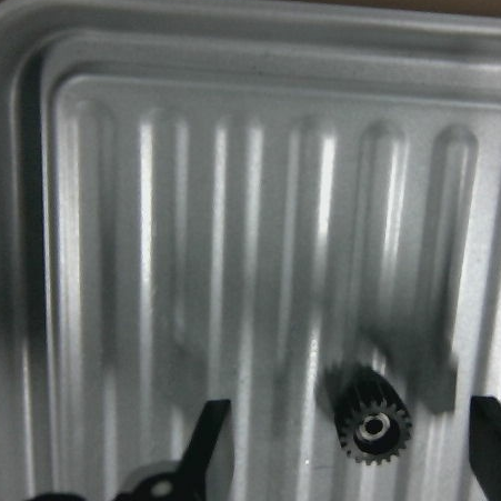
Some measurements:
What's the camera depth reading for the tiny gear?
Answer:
~0.152 m
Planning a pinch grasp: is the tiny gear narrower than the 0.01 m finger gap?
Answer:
no
